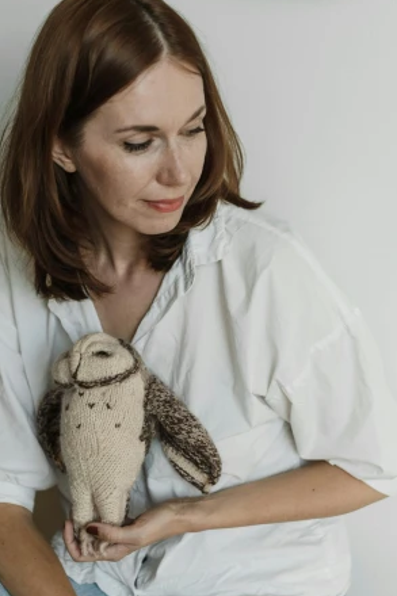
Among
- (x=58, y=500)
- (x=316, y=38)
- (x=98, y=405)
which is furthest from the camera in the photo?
(x=58, y=500)

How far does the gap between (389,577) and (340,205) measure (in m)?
0.50

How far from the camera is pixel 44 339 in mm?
1206

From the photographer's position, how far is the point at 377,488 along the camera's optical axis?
110cm

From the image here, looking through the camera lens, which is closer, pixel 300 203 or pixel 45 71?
pixel 45 71

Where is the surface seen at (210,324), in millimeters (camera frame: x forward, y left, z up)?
(1109, -14, -31)

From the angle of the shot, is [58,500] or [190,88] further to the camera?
[58,500]

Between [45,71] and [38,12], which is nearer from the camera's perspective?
[45,71]

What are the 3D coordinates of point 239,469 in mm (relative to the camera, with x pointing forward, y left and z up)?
(1128, -48, -204)

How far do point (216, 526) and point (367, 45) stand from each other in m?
0.59

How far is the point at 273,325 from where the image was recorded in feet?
3.48

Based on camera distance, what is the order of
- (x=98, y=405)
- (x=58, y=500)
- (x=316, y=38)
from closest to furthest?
(x=98, y=405), (x=316, y=38), (x=58, y=500)

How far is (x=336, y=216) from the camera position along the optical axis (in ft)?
3.95

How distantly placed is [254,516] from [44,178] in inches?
18.2

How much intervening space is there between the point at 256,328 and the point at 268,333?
0.6 inches

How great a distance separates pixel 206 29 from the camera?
1.23 meters

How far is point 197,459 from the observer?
1.07 m

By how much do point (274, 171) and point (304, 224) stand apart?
0.08 metres

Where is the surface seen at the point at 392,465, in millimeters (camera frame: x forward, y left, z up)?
(1061, -217, -187)

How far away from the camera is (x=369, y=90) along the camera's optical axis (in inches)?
44.9

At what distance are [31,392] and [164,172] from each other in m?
0.36

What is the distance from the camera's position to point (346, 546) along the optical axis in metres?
1.19

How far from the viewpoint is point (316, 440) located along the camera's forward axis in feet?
3.58
